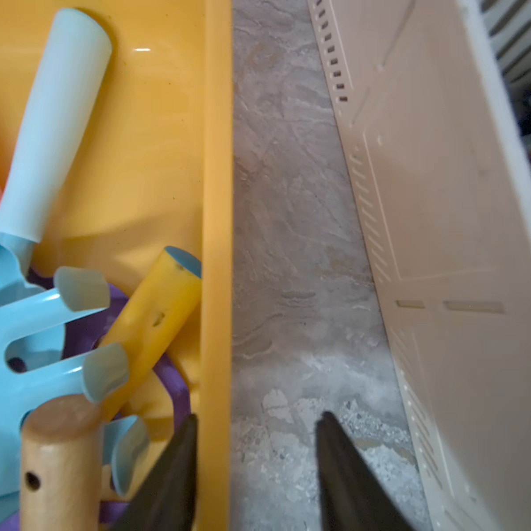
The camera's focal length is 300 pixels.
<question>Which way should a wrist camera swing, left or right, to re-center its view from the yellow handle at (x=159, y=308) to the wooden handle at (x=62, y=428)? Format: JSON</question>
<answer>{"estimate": "left"}</answer>
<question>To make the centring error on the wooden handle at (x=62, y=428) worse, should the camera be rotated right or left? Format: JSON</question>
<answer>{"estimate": "right"}</answer>
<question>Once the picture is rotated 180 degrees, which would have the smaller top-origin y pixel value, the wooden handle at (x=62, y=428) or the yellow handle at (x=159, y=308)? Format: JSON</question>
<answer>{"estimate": "the wooden handle"}</answer>
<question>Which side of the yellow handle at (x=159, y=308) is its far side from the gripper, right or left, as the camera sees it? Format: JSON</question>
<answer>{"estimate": "left"}</answer>
